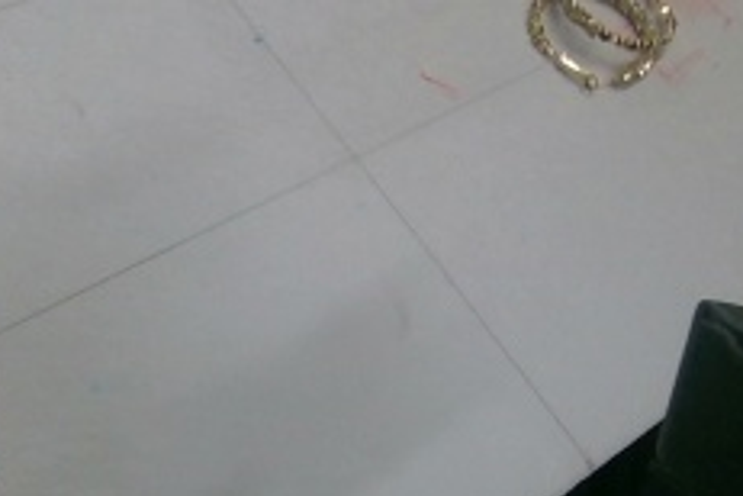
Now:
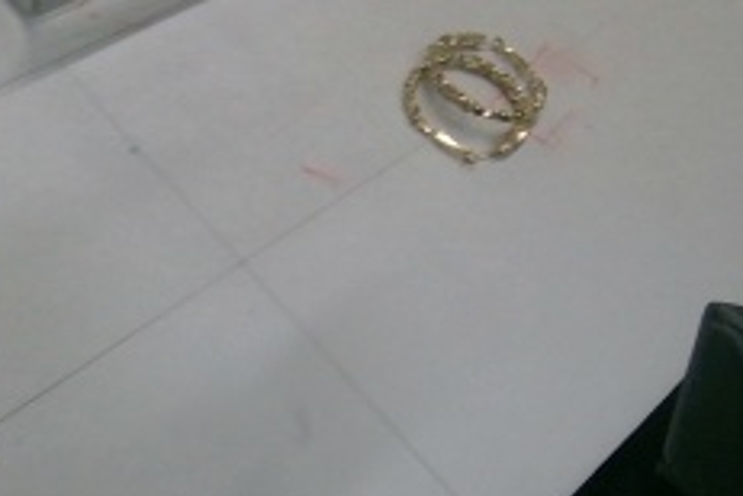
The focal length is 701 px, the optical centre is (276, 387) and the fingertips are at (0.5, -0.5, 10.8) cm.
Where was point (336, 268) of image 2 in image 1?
[446, 174]
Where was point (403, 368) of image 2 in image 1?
[505, 277]
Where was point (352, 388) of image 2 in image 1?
[453, 289]
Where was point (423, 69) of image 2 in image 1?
out of view
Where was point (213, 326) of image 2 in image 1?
[322, 214]
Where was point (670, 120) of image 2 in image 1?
out of view
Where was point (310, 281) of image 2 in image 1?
[420, 183]
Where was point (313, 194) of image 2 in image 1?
[431, 101]
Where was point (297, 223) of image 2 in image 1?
[412, 127]
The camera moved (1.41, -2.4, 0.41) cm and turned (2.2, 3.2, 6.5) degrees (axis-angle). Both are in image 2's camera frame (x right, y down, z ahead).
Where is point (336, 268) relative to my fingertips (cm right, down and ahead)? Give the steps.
In image 1: (446, 174)
Lens distortion: small
With the camera's turn undone = (446, 174) rotated by (-2.2, -3.2, -6.5) degrees = (380, 190)
Shift in y = 190 - 268 = -78 px
Pixels from centre = 190 - 387 = -197 px
Depth = (focal length * move down - pixels from centre * move ahead) / shift = (701 * (-2.4) - (-197) * 0.41) / (-78) = (-1682.4 - (-80.77)) / (-78) = -1601.63 / (-78) = 20.5 cm
Right of the camera = (x - centre x) * depth / focal length = (336 - 276) * 20.5 / 701 = 1.8 cm
Down from the camera = (y - centre y) * depth / focal length = (268 - 387) * 20.5 / 701 = -3.5 cm
From the fingertips = (right, down, depth) - fingertips = (1.8, -3.5, 20.5) - (0.5, -0.5, 10.8) = (1.3, -3.0, 9.7) cm
Between the fingers? no
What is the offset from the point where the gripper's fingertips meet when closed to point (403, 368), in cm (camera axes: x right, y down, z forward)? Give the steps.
In image 1: (505, 277)
Lens distortion: small
With the camera's turn undone = (505, 277) rotated by (-2.2, -3.2, -6.5) degrees = (449, 283)
Shift in y = 283 - 368 = -85 px
Pixels from centre = 283 - 387 = -104 px
Depth = (focal length * move down - pixels from centre * move ahead) / shift = (701 * (-2.4) - (-104) * 0.41) / (-85) = (-1682.4 - (-42.64)) / (-85) = -1639.76 / (-85) = 19.3 cm
Right of the camera = (x - centre x) * depth / focal length = (403 - 276) * 19.3 / 701 = 3.5 cm
Down from the camera = (y - centre y) * depth / focal length = (368 - 387) * 19.3 / 701 = -0.5 cm
From the fingertips = (right, down, depth) - fingertips = (3.5, -0.5, 19.3) - (0.5, -0.5, 10.8) = (3.0, 0.0, 8.5) cm
Between the fingers? no
